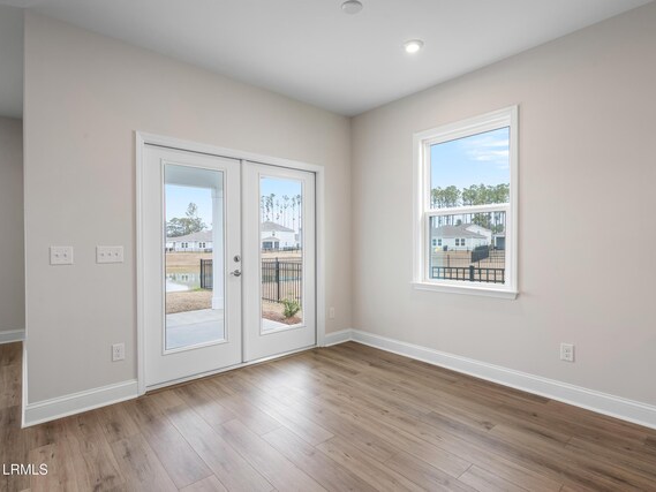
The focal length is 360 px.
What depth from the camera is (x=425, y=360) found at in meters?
3.70

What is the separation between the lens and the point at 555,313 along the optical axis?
2842 millimetres

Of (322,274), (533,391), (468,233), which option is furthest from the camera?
(322,274)

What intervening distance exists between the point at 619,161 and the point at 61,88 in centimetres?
397

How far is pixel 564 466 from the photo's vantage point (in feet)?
6.53

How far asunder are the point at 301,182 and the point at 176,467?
2944 mm

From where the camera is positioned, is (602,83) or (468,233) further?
(468,233)

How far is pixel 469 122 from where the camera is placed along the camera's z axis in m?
3.34

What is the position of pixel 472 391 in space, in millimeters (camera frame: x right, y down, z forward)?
(1188, 1200, 2983)

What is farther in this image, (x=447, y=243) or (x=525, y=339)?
(x=447, y=243)

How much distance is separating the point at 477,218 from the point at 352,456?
2339 millimetres

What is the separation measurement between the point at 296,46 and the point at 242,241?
1.80m

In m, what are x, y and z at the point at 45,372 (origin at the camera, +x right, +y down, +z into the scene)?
(-1.96, 0.88, 2.48)

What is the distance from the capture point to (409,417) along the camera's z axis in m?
2.53

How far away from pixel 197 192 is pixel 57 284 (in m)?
1.29

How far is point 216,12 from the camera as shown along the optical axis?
96.5 inches

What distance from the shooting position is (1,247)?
4504 millimetres

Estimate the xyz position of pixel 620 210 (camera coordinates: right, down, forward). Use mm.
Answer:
(2043, -249, 2531)

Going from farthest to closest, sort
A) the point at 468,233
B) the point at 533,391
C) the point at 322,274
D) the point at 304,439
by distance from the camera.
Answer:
1. the point at 322,274
2. the point at 468,233
3. the point at 533,391
4. the point at 304,439

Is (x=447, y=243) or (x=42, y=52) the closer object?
(x=42, y=52)

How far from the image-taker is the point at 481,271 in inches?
132

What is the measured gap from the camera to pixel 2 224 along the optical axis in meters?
4.52

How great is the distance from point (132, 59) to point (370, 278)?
3.16 metres
